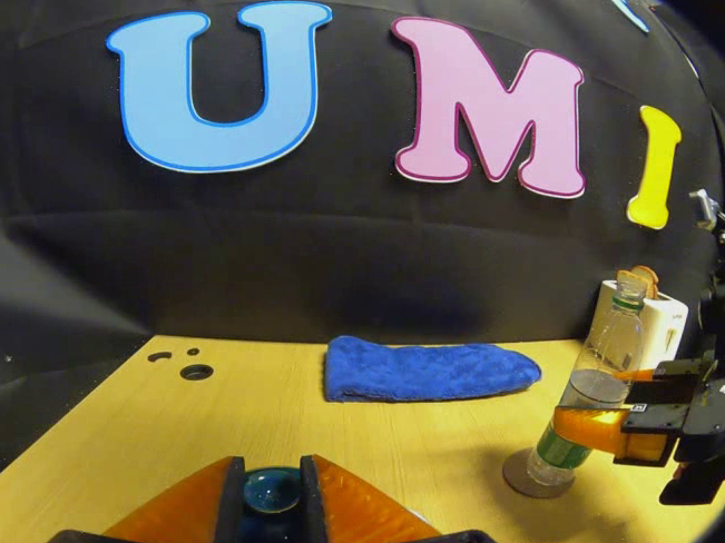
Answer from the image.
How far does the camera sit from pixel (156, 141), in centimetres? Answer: 43.4 centimetres
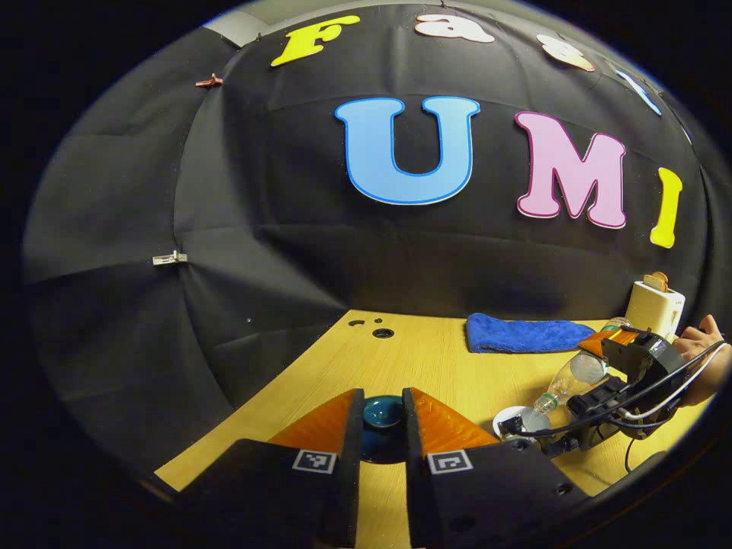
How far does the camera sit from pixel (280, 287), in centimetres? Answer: 71.1 centimetres
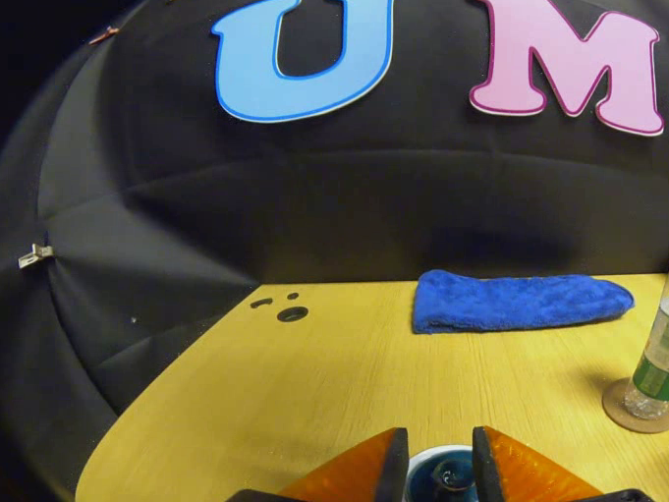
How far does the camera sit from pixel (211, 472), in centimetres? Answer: 21.8 centimetres
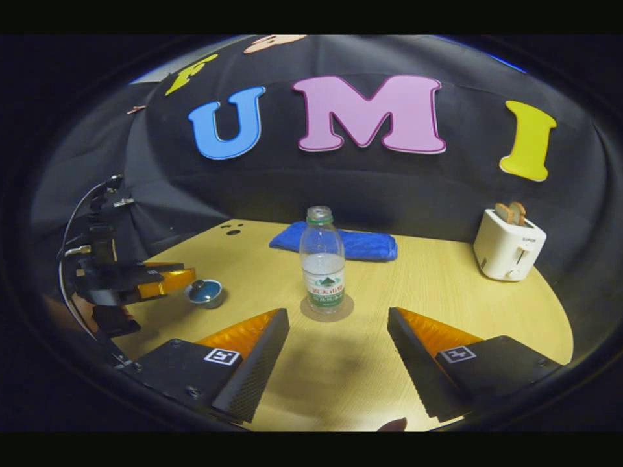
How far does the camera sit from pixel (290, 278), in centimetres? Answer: 42.2 centimetres
